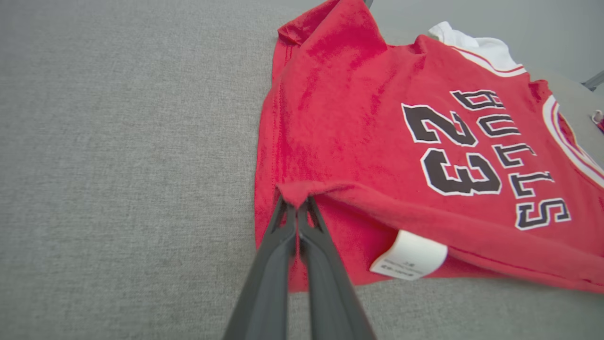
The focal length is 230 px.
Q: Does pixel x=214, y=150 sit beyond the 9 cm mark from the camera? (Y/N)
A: Y
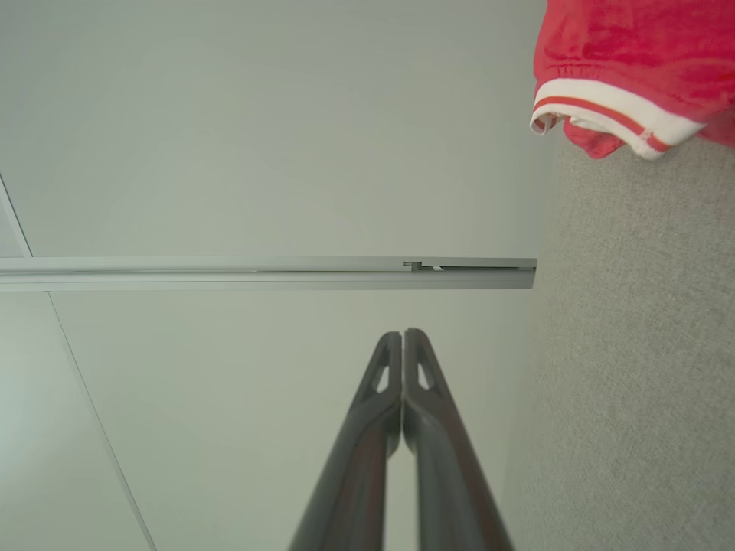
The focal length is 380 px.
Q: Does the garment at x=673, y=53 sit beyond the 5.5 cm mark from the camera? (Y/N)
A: Y
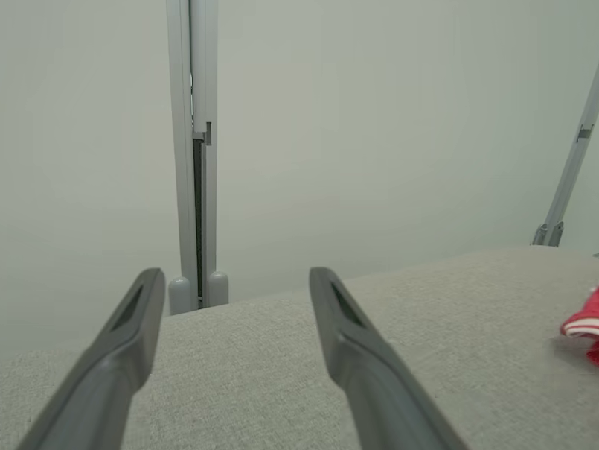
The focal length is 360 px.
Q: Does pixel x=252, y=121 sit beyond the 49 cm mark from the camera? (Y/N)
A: Y
